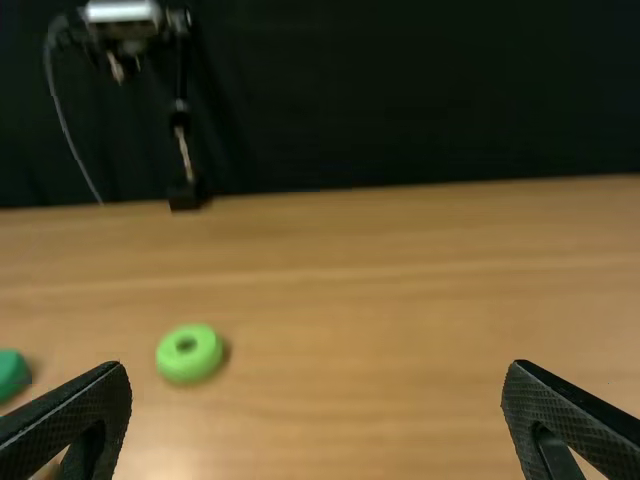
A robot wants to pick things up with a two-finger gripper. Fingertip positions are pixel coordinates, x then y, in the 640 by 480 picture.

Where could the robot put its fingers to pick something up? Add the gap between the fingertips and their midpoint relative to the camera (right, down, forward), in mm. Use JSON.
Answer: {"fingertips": [[146, 376], [234, 343]], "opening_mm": 74, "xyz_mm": [-101, 98, 322]}

